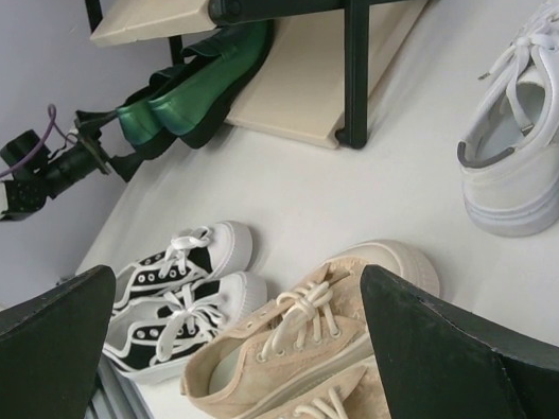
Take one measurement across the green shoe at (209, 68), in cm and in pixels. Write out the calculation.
Physical size ≈ 11.2 cm
Edges: (184, 51), (240, 90)
Size in pixels = √((240 - 184)² + (90 - 51)²) = 68 px
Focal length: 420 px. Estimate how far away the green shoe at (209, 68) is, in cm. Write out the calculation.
Distance from the camera = focal length × physical size / size in pixels = 420 × 11.2 / 68 = 69.2 cm
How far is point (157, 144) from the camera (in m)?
0.712
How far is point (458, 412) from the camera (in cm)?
8.3
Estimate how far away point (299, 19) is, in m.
0.664
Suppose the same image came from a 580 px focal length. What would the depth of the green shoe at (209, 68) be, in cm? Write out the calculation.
Distance from the camera = focal length × physical size / size in pixels = 580 × 11.2 / 68 = 95.5 cm
